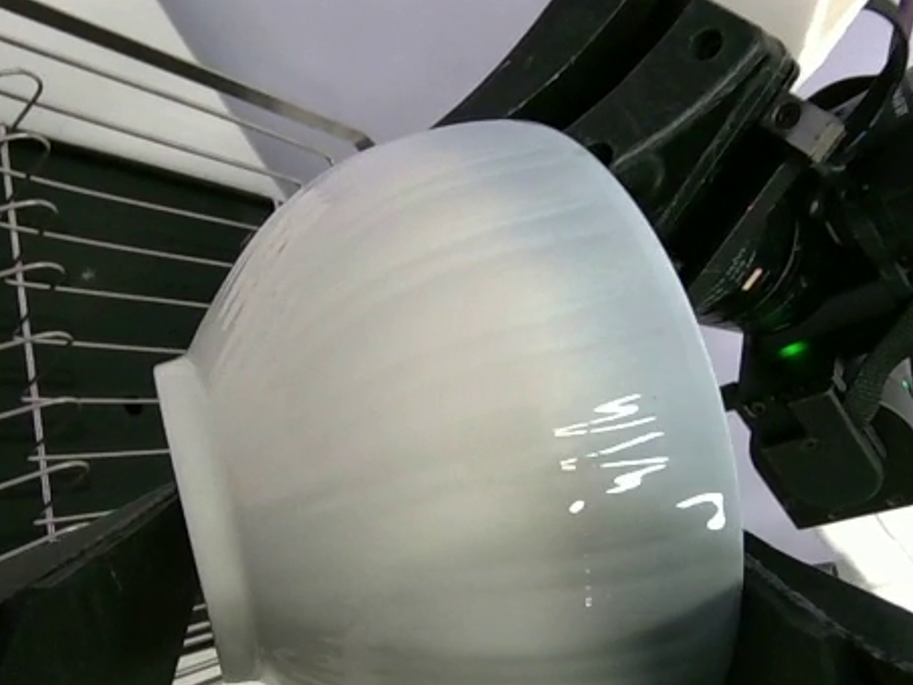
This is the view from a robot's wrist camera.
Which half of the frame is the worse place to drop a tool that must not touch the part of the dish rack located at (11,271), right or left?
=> Left
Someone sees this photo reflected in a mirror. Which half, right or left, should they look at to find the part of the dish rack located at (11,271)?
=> Right
